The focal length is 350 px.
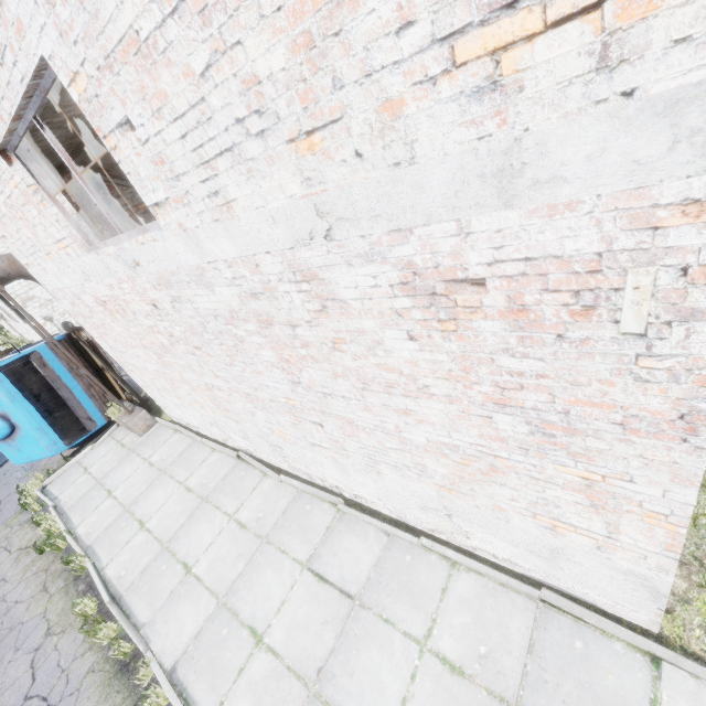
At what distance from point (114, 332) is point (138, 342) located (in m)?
0.95

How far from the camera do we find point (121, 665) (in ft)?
17.1

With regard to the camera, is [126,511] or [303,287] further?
[126,511]

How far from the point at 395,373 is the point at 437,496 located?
198cm

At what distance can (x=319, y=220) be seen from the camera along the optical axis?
7.54 feet

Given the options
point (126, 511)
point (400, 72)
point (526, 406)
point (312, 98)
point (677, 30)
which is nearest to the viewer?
point (677, 30)

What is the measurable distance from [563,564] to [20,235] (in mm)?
9309

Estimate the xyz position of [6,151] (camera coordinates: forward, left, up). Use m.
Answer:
(4.39, 4.32, 2.50)

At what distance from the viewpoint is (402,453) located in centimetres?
386

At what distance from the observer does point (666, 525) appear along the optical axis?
244 cm

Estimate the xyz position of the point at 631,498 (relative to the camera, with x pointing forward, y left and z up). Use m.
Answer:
(2.44, -1.93, -1.00)

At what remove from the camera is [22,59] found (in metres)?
2.85

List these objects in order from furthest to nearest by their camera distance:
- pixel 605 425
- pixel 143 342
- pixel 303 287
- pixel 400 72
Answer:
pixel 143 342, pixel 303 287, pixel 605 425, pixel 400 72

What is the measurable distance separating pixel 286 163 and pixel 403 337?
1.37m

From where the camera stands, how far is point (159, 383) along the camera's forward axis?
26.1 ft

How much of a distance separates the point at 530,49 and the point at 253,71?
137 cm

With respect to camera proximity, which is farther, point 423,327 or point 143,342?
point 143,342

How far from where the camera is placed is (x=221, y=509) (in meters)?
6.86

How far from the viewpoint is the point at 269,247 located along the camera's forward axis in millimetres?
2752

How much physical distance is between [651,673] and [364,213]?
4820mm

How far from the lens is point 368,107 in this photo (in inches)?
66.1

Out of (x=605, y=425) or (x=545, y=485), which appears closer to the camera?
(x=605, y=425)

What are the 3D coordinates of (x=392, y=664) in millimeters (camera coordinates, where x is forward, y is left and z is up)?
(4039, -448, -3566)
